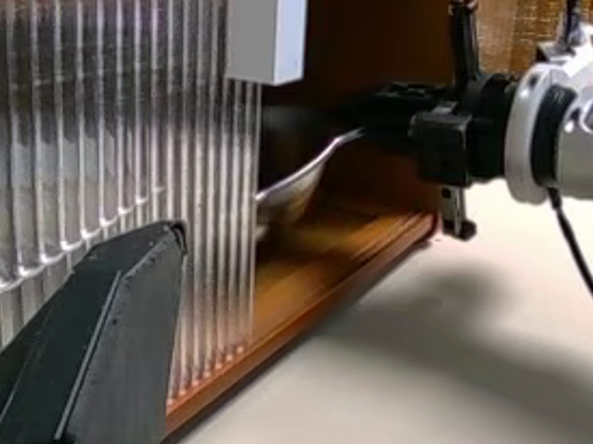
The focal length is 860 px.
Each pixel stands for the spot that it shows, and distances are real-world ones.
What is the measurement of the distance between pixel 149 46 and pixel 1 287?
0.084 metres

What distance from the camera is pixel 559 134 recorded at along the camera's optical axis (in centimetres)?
38.7

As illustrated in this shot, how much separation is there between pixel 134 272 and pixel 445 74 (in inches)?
16.51

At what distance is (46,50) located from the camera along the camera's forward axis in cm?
22.6

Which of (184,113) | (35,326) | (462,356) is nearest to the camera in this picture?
(35,326)

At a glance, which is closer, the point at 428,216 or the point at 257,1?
the point at 257,1

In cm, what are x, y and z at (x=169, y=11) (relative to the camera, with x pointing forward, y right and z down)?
(26.4, -3.9, -6.5)

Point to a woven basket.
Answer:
(544, 11)

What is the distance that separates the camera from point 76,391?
0.074m

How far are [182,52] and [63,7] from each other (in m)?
0.052

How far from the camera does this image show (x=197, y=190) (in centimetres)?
29.5

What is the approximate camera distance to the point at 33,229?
0.233m

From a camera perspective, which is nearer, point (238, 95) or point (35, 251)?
point (35, 251)

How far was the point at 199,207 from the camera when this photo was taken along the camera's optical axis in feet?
0.975

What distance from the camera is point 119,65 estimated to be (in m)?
0.250

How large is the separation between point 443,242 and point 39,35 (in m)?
0.330

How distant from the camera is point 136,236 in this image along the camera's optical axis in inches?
4.01

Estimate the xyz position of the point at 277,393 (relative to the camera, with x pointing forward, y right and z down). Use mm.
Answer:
(345, -8, 69)
